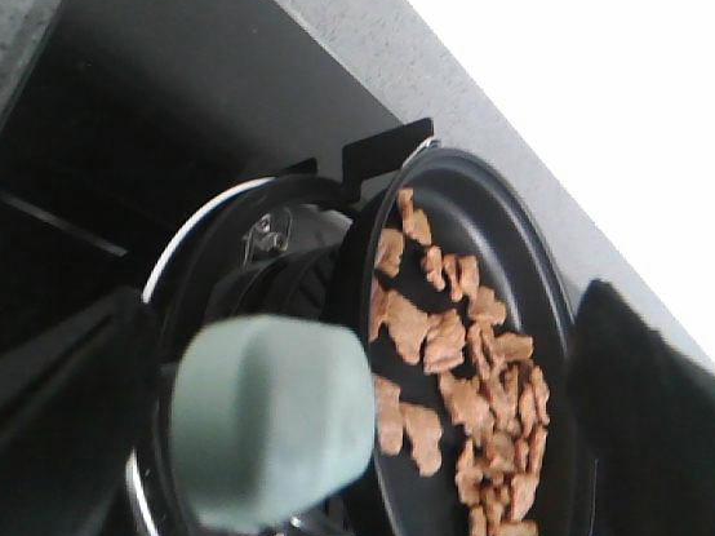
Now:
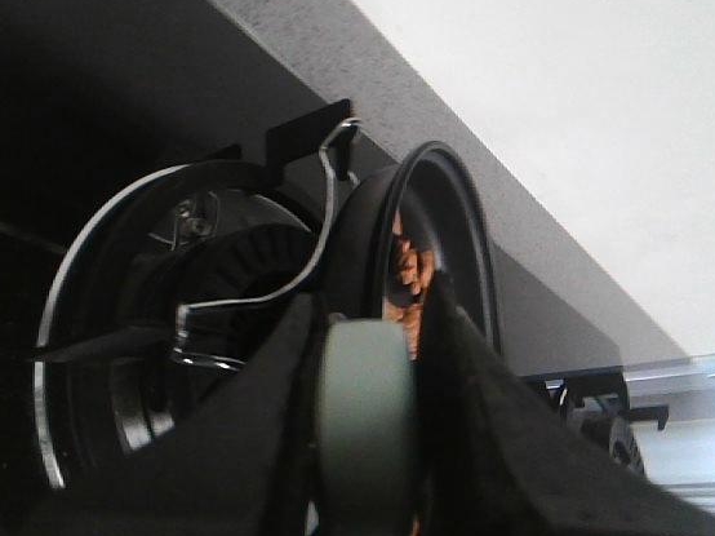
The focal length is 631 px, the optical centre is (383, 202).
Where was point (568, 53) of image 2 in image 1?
[643, 74]
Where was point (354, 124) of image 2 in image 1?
[433, 144]
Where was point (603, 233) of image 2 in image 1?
[664, 258]
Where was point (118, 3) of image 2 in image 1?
[207, 17]
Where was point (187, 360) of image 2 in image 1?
hidden
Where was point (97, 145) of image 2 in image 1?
[185, 157]
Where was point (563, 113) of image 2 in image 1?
[632, 134]
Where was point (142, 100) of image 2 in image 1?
[227, 113]
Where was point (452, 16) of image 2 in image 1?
[524, 34]
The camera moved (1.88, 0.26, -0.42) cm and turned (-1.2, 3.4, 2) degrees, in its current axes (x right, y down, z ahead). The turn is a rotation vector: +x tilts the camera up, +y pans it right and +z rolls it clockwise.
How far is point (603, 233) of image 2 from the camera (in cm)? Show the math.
Match in image 1: (664, 258)
Lens distortion: small
Without the rotation = (664, 258) rotated by (1.2, -3.4, -2) degrees = (621, 235)
Parallax in x = 621 - 603 = 18 px
Pixels from centre = 621 - 383 = 238 px
Depth = (focal length · move right - pixels from centre · move ahead) / parallax = (631 · 1.88 - 238 · (-0.42)) / 18 = (1186.28 - (-99.96)) / 18 = 1286.24 / 18 = 71.5 cm
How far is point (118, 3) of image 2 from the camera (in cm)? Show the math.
Match in image 1: (207, 17)
Lens distortion: small
Without the rotation = (207, 17) rotated by (1.2, -3.4, -2) degrees = (158, 6)
Parallax in x = 158 - 118 = 40 px
Pixels from centre = 158 - 383 = -225 px
Depth = (focal length · move right - pixels from centre · move ahead) / parallax = (631 · 1.88 - (-225) · (-0.42)) / 40 = (1186.28 - 94.5) / 40 = 1091.78 / 40 = 27.3 cm
